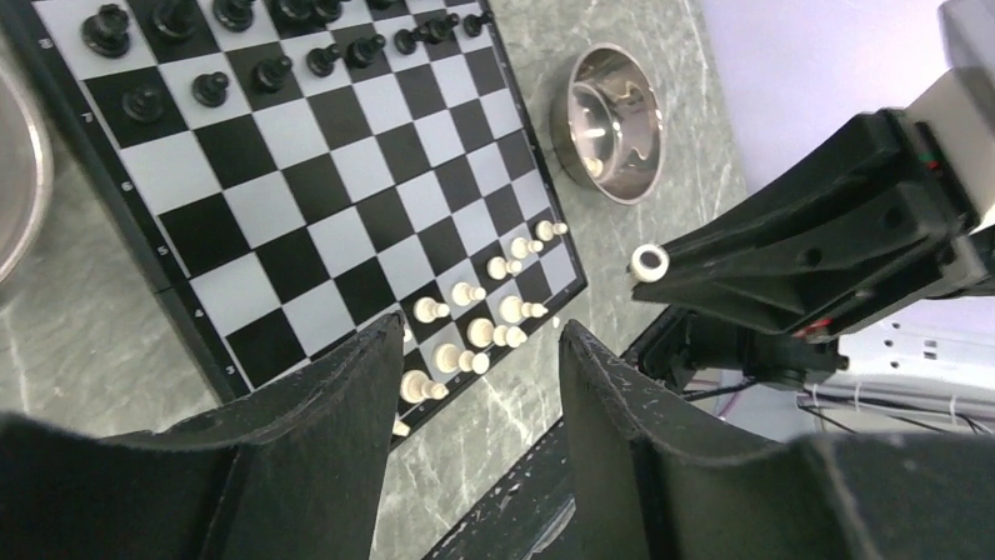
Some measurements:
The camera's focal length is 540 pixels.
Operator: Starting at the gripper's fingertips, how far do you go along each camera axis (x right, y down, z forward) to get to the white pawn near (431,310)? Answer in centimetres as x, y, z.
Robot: (-3.7, 1.2, 18.5)
